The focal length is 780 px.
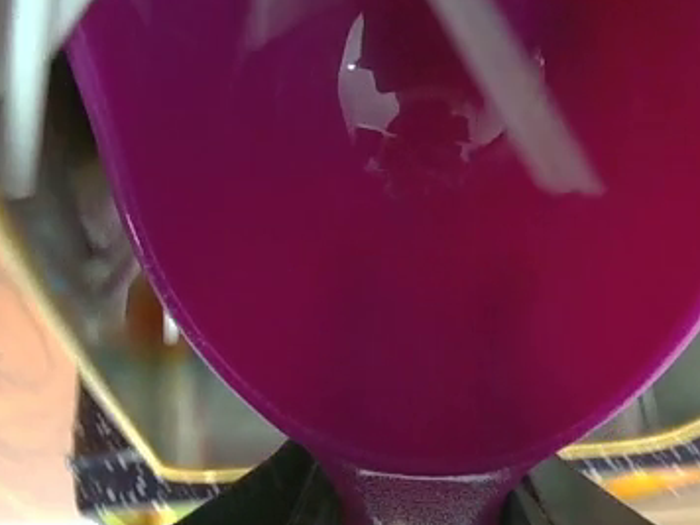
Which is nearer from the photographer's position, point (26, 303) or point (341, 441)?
point (341, 441)

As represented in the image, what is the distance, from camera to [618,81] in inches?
3.02

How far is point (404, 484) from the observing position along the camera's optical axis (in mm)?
88

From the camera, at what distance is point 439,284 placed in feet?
0.283

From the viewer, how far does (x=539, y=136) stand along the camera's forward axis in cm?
8.4

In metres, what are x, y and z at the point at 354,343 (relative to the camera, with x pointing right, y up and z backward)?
(0.001, -0.009, -0.085)

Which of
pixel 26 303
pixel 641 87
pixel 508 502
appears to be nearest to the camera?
pixel 641 87

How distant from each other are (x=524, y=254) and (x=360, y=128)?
0.023 meters

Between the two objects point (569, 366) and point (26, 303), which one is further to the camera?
point (26, 303)

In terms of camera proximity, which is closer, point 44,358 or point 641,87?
point 641,87

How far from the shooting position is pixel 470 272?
8.6 cm

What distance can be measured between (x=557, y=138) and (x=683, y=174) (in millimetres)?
14

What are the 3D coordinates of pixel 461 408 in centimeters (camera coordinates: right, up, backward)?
(1.2, -1.6, -8.3)

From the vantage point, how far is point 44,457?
36.6 centimetres

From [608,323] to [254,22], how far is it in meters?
0.048

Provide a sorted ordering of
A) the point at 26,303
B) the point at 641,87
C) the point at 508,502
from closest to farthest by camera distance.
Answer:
1. the point at 641,87
2. the point at 508,502
3. the point at 26,303

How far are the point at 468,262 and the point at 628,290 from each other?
0.058ft

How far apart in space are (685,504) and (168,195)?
0.394 metres

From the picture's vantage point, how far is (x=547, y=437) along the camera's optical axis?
8.0 cm

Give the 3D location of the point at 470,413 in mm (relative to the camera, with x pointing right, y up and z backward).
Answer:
(13, -16, -82)

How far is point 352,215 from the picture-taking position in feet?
0.287

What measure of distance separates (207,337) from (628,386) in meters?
0.044

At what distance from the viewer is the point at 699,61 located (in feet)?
0.229
